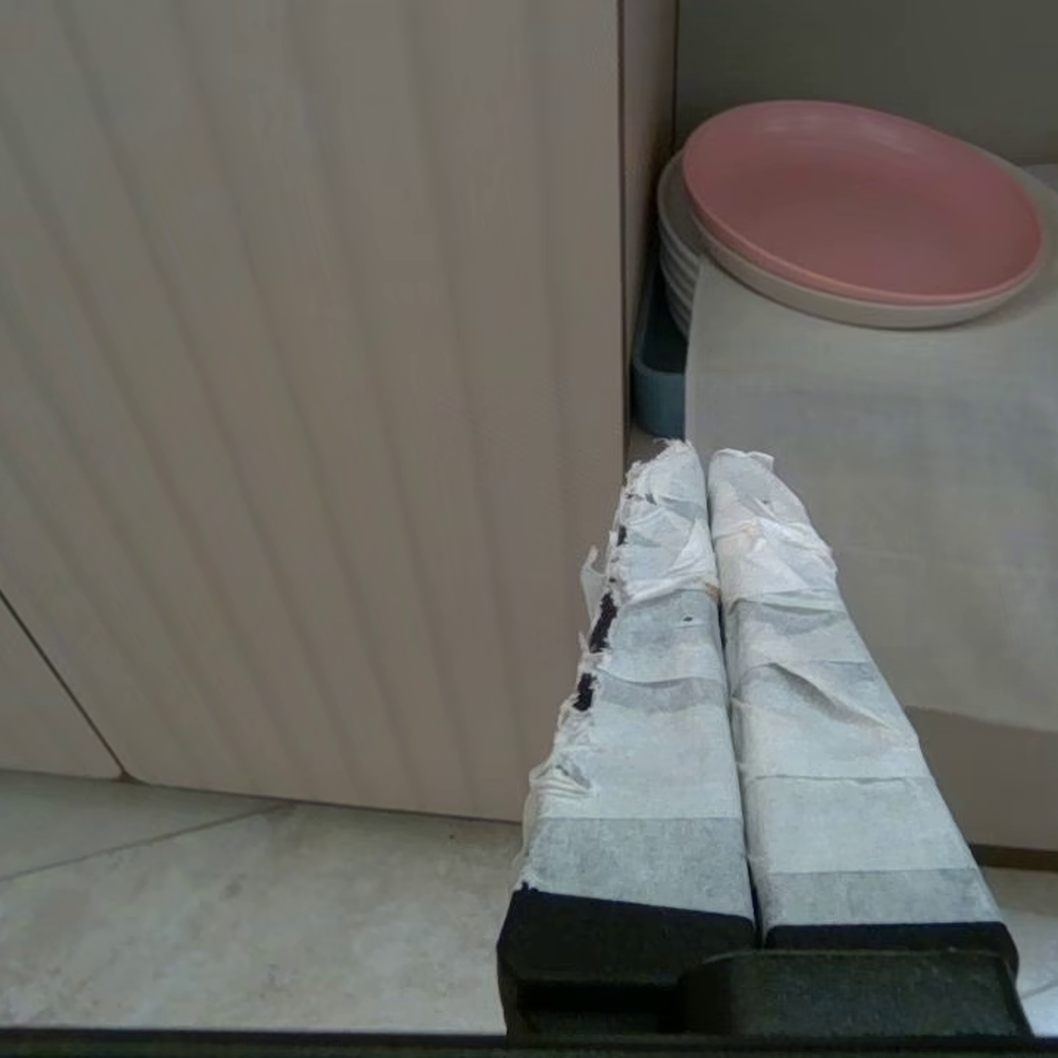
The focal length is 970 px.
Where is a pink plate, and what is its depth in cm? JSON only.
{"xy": [861, 203], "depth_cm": 56.7}
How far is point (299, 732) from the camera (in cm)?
70.8
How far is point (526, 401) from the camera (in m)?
0.469
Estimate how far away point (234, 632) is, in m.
0.626
